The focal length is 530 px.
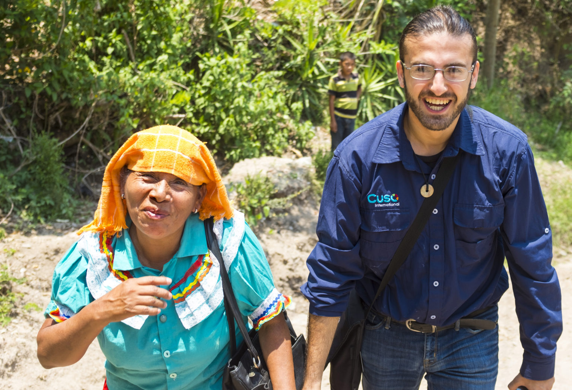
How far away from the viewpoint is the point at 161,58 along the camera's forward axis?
5.91m

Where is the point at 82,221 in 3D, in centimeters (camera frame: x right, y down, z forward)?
(-195, 25, 504)

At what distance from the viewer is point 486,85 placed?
30.7ft

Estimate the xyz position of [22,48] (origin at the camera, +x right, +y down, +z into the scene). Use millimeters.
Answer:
(-2468, -1369, 4914)

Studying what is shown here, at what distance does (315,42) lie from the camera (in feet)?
25.0

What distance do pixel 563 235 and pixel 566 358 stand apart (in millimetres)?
2313

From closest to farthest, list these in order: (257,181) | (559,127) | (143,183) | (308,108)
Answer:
(143,183)
(257,181)
(308,108)
(559,127)

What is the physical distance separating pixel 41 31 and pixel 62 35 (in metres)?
0.24

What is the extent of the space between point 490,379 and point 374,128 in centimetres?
113

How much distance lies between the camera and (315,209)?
18.8ft

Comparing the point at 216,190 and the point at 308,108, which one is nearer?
the point at 216,190

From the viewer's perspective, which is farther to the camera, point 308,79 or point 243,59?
point 308,79

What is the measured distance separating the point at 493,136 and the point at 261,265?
1.03 meters

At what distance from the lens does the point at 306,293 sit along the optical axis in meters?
2.15

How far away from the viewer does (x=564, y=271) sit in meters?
5.47

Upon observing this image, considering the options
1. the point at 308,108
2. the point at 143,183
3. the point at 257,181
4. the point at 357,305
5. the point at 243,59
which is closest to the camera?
the point at 143,183

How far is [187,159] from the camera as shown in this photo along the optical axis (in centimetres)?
192

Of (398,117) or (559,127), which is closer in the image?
(398,117)

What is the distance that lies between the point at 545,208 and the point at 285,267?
3175 mm

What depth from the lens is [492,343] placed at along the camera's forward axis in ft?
7.22

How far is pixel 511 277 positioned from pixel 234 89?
428cm

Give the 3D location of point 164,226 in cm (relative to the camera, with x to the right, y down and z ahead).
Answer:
(-44, 11, 191)

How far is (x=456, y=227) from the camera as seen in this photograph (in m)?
2.05
